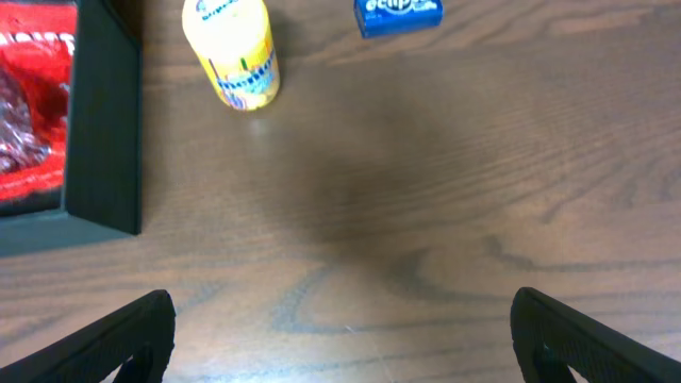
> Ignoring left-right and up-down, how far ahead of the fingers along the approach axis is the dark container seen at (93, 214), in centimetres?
Something like 11 centimetres.
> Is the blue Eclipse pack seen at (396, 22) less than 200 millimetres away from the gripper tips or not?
No
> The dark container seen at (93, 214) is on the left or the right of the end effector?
I'd say left.
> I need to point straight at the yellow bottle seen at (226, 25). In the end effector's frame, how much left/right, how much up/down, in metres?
The alignment correction needed for the yellow bottle seen at (226, 25) in the end effector's frame is 0.07 metres to the left and 0.08 metres up.
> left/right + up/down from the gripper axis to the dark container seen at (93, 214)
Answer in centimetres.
Shift 15 centimetres to the left and 3 centimetres down.
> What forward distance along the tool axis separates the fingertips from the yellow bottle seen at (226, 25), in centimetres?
Around 17 centimetres to go.
